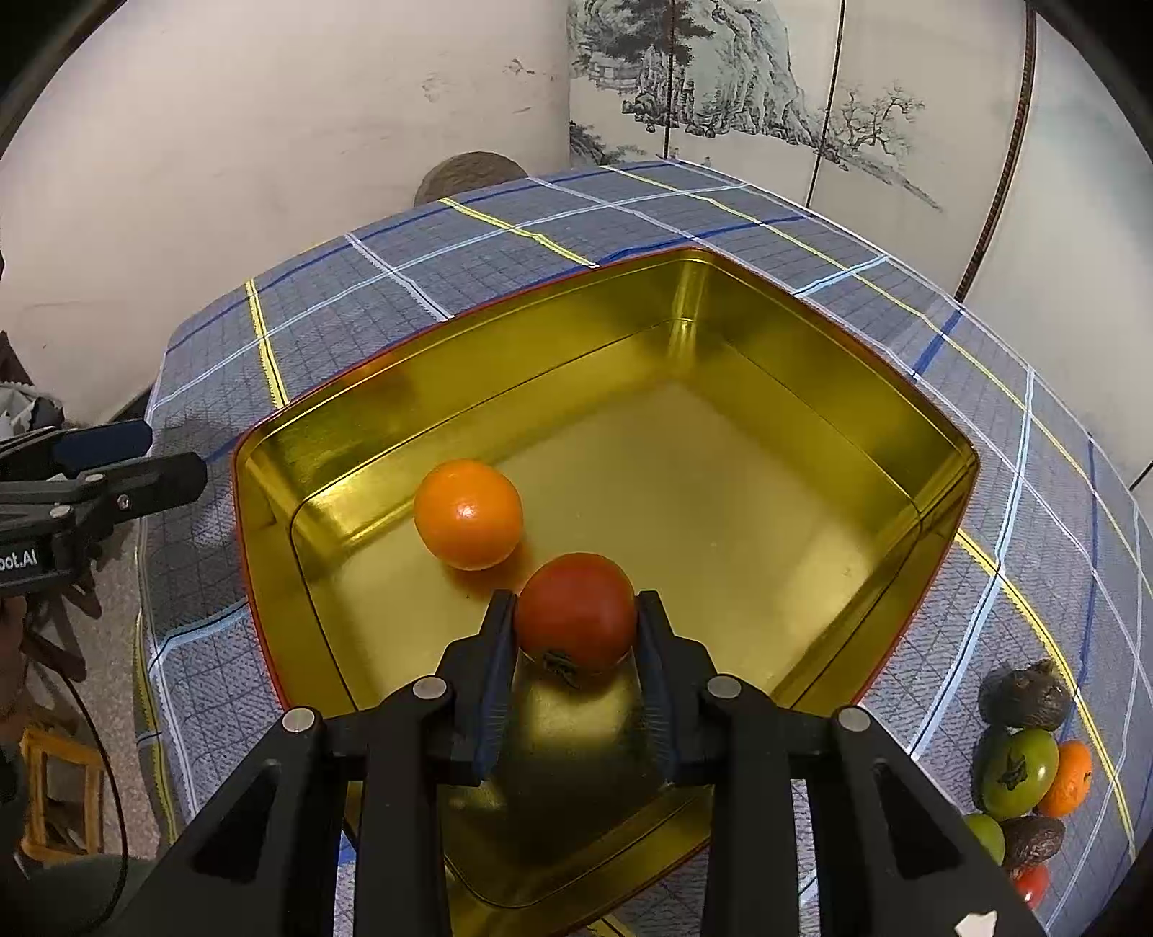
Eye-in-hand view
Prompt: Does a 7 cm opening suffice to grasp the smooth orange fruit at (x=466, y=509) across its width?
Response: yep

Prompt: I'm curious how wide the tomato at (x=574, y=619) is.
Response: 3.0 cm

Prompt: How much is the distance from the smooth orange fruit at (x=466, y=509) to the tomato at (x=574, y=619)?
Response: 5.2 cm

